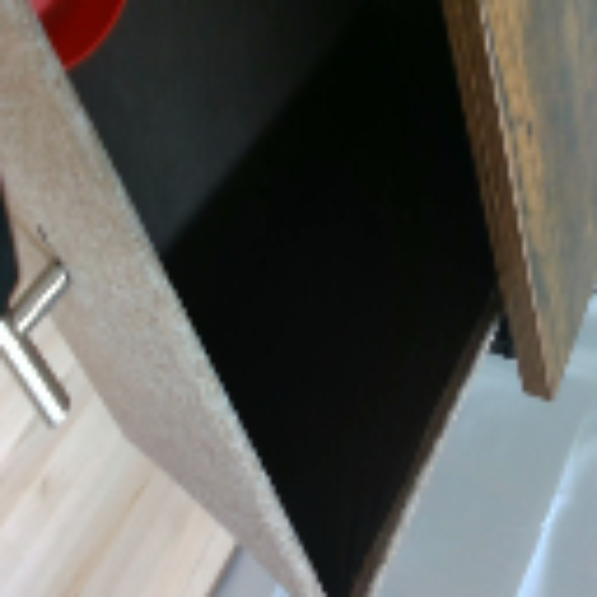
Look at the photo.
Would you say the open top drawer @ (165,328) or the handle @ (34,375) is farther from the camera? That would be the handle.
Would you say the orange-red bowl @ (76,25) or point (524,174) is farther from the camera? That would be the orange-red bowl @ (76,25).
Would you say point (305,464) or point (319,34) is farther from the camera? That would be point (319,34).
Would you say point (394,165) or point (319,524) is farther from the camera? That would be point (394,165).
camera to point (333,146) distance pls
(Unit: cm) It's about 39.2 cm away.
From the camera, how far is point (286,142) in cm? About 40.2 cm from the camera.
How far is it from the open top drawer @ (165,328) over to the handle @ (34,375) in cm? About 8.7 cm.
